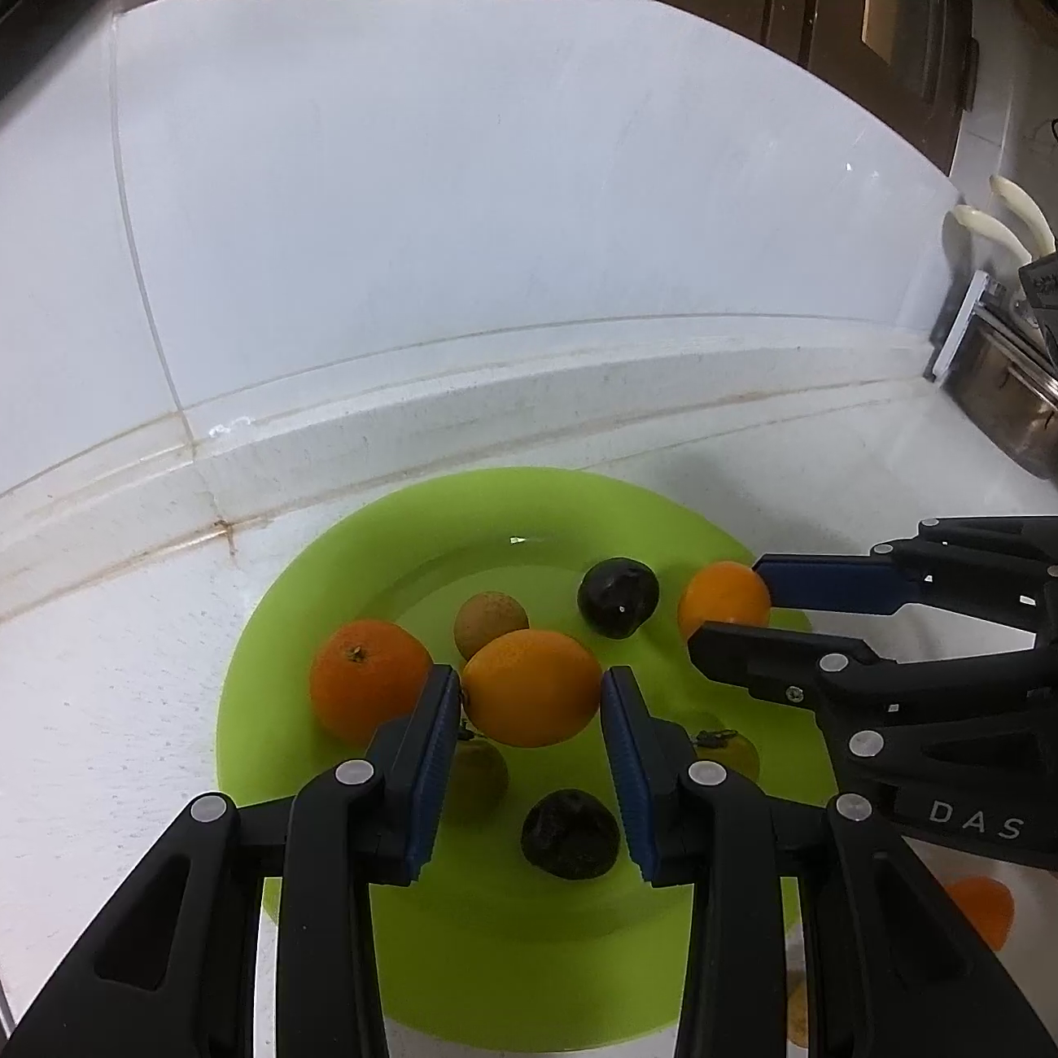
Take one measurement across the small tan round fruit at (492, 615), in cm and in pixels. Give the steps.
Real span ≈ 2.5 cm
Endpoints: (454, 637), (517, 602)
Span in the image = √((517 − 454)² + (637 − 602)²) = 72 px
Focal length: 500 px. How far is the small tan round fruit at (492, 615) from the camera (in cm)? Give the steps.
Distance = focal length × real span ÷ span in the image = 500 × 2.5 ÷ 72 = 17.4 cm
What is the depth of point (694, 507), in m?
0.248
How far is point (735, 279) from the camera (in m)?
0.262
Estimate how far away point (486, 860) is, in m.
0.131
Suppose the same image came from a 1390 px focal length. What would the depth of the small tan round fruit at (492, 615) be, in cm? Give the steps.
Distance = focal length × real span ÷ span in the image = 1390 × 2.5 ÷ 72 = 48.3 cm
